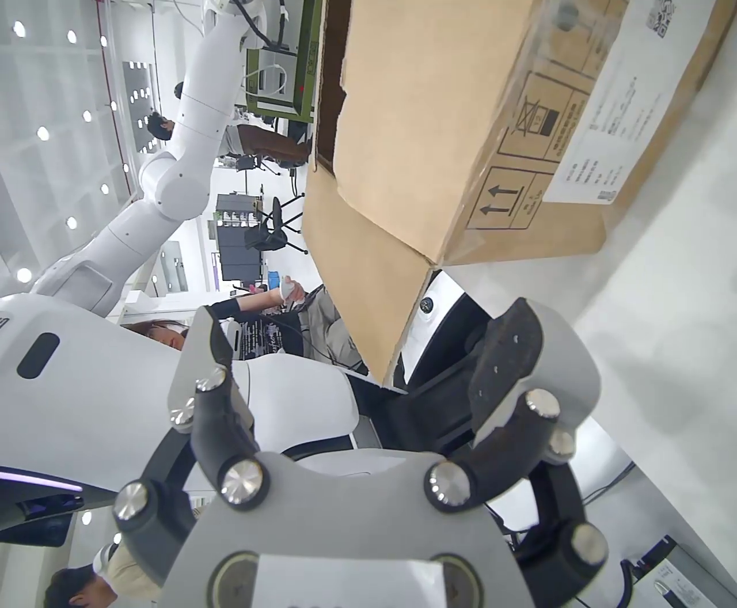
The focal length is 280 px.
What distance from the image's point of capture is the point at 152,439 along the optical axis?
33.8cm

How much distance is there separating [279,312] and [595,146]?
112.5cm

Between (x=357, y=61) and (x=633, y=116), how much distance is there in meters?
0.175

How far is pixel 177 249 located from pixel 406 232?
21.690ft

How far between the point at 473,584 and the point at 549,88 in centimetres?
16.6

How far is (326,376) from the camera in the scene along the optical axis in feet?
1.699

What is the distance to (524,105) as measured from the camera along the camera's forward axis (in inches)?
4.39

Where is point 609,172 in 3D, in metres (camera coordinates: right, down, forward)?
(0.155, -0.075, 0.159)

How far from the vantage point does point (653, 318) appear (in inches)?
7.15

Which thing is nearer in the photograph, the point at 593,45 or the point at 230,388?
the point at 230,388

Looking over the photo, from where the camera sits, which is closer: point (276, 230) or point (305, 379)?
point (305, 379)

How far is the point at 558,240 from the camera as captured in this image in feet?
0.595

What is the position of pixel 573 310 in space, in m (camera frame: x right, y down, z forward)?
(0.190, 0.015, 0.236)

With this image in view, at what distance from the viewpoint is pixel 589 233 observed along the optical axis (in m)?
0.191

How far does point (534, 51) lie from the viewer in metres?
0.097

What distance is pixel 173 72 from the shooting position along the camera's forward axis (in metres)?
4.888

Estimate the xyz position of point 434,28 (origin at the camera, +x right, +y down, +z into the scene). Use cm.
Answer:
(3.6, -12.9, 12.5)

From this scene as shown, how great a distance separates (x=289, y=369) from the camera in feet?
1.613

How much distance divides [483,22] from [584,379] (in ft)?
0.453

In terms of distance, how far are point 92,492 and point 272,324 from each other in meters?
0.779

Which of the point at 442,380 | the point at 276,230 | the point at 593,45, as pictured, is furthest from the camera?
the point at 276,230

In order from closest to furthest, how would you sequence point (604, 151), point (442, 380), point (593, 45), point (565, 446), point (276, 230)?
point (565, 446) < point (593, 45) < point (604, 151) < point (442, 380) < point (276, 230)

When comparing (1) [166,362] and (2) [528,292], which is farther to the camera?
(1) [166,362]
